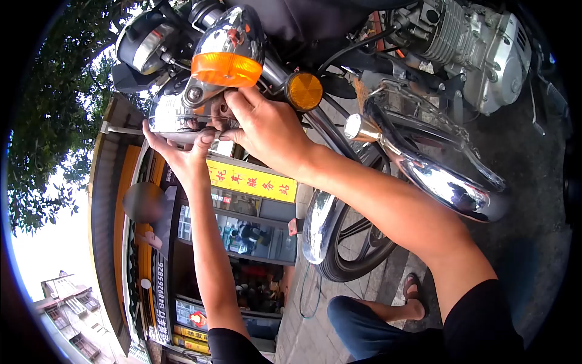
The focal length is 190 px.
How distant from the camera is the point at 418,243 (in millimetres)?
187

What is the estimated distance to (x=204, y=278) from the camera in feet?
0.94

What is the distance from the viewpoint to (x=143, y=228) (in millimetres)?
2065

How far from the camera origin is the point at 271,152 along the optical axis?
0.22m

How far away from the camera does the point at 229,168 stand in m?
2.72

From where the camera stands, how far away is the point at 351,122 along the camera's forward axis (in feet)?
0.52

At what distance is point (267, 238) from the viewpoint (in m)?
4.28

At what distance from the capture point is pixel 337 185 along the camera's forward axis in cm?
22.1

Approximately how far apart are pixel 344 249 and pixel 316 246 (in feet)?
3.35

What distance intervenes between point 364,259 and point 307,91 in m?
0.69

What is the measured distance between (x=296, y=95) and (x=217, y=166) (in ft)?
8.74

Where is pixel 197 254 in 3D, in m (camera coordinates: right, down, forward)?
(-0.177, 0.133, 0.290)

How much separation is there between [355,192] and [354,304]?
0.50m

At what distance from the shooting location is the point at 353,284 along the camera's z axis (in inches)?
46.05

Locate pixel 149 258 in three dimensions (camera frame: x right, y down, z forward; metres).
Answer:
(-2.181, 1.168, 2.000)

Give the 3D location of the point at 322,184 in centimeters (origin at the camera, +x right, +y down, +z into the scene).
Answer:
(3.5, 0.4, 22.8)
